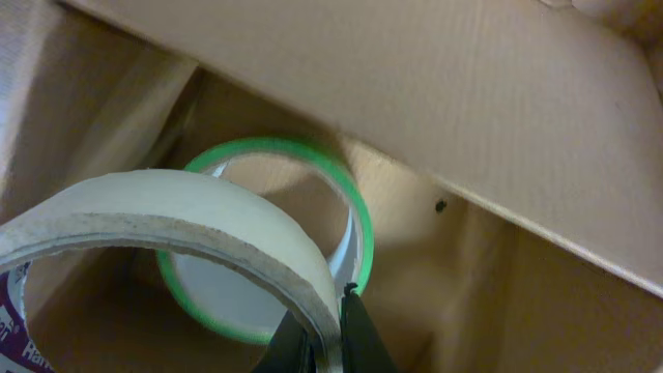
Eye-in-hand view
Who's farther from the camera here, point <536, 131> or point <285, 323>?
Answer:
Point <536, 131>.
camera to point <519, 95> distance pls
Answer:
~11.1cm.
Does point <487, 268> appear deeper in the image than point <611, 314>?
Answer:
Yes.
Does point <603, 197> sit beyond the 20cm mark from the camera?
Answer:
No.
